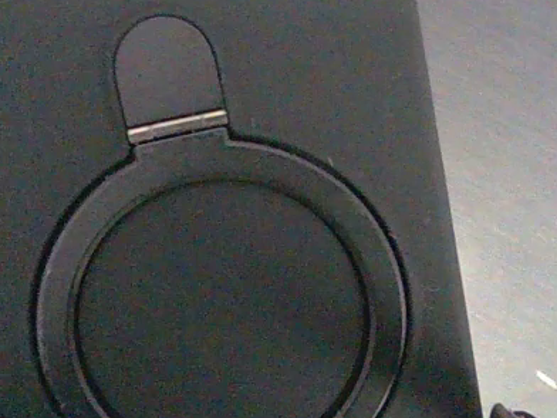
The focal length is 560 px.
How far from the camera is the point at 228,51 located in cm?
8.3

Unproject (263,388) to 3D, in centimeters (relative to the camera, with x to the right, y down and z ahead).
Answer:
(-0.2, 2.8, 8.6)

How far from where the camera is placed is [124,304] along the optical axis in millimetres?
84

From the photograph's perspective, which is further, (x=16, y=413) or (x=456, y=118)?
(x=456, y=118)

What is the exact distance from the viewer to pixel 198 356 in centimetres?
8.5

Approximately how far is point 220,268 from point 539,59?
97 mm

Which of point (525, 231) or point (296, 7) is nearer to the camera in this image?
point (296, 7)

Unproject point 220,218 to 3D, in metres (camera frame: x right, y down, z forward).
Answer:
(-0.009, 0.001, 0.085)

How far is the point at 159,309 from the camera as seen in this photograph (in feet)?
0.277

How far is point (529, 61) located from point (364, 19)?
68 mm

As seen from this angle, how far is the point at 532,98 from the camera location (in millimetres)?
137

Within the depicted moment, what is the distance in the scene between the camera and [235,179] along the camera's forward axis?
0.277ft

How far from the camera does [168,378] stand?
0.085 metres

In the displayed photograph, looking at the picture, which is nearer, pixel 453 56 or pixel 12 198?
pixel 12 198

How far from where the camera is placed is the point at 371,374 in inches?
3.40

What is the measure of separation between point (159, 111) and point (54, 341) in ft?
0.126

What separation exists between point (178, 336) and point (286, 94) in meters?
0.040

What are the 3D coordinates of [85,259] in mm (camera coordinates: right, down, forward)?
(-29, 8, 83)

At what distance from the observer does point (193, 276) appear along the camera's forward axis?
85mm

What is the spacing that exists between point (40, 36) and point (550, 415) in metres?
0.165
